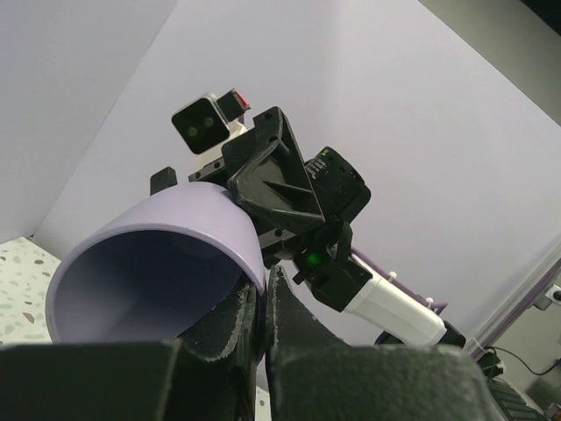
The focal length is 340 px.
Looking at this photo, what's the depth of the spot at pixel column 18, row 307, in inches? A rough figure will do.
around 24 inches
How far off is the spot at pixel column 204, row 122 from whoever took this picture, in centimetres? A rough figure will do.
around 30 centimetres
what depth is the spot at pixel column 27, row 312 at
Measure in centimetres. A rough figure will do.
around 61 centimetres
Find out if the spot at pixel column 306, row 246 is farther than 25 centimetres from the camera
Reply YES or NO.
YES
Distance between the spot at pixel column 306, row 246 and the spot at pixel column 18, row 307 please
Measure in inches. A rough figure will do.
around 23 inches
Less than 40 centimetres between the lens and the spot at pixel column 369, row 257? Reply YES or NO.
NO
